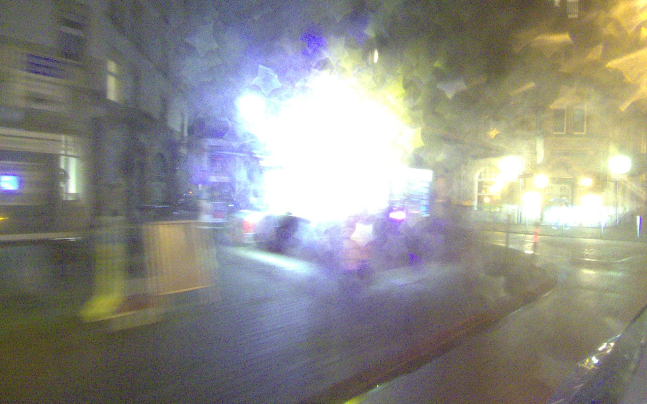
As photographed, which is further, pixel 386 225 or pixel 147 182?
pixel 147 182

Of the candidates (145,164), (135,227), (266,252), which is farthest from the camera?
(145,164)

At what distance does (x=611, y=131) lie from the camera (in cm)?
2018

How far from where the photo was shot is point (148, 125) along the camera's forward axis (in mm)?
19478

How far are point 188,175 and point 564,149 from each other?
975 inches

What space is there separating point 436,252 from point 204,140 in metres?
10.8

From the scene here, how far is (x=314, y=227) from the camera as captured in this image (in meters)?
7.96

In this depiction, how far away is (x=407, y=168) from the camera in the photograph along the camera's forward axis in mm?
7859

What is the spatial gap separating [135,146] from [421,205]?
1443 centimetres

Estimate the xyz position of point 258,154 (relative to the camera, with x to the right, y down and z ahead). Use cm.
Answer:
(-190, -132, 1057)

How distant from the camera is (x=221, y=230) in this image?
42.6 feet

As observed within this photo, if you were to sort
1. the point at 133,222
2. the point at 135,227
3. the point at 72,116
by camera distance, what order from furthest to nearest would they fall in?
the point at 133,222 > the point at 135,227 > the point at 72,116

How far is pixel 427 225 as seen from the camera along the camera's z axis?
833cm

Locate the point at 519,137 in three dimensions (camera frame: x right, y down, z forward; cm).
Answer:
(1248, -364, 2089)

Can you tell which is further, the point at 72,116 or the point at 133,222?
the point at 133,222

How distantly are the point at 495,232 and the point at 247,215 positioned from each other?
40.0 ft

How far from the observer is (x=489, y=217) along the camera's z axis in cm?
2223

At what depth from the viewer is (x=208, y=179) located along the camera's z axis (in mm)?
14524

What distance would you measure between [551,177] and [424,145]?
58.1ft

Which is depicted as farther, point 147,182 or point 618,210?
point 618,210

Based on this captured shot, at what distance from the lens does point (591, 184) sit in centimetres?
2033

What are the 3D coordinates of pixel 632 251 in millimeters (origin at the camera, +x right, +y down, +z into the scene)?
(9493, 1563, 10141)

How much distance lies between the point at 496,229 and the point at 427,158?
11.9 metres
